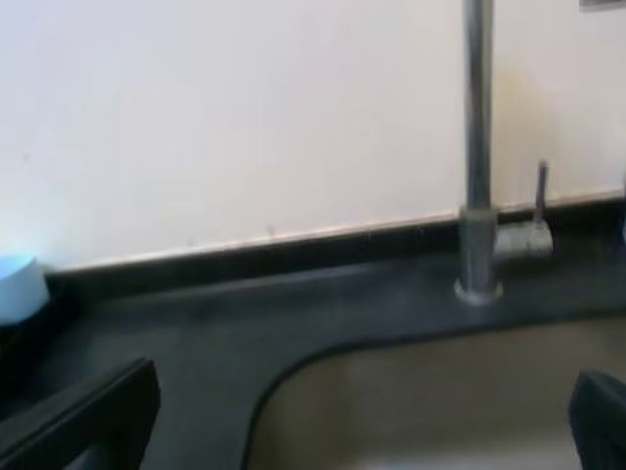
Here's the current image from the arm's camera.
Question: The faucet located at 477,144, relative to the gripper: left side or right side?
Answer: Right.

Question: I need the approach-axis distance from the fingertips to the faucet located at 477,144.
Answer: 0.306 meters.

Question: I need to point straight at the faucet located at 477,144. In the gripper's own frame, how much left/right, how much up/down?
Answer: 0.092 meters to the right and 0.033 meters down.

